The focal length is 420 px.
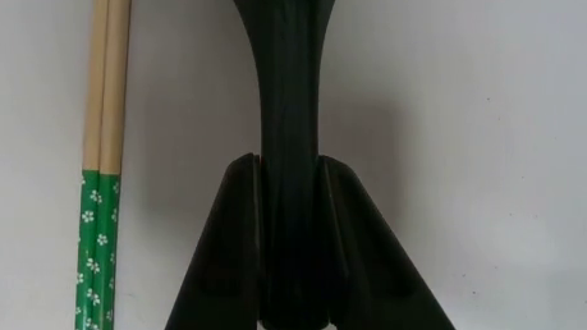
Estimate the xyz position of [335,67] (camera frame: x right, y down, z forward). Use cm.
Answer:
(1.6, -3.8, 16.5)

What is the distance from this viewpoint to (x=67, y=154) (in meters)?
0.155

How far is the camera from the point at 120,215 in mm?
158

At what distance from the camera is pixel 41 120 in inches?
6.04

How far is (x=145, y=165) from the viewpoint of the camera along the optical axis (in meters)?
0.159

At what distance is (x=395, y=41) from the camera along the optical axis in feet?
0.547

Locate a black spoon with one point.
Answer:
(285,67)

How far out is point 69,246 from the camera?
156 millimetres

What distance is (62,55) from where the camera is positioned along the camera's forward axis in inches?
6.04

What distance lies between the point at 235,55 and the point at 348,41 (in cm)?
4.4

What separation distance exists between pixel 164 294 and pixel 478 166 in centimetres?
13.4

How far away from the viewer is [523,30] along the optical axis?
0.168 meters

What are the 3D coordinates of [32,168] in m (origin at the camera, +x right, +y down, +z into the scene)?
(-0.102, 0.001, 0.154)

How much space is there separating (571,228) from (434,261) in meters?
0.056

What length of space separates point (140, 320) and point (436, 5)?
0.169m
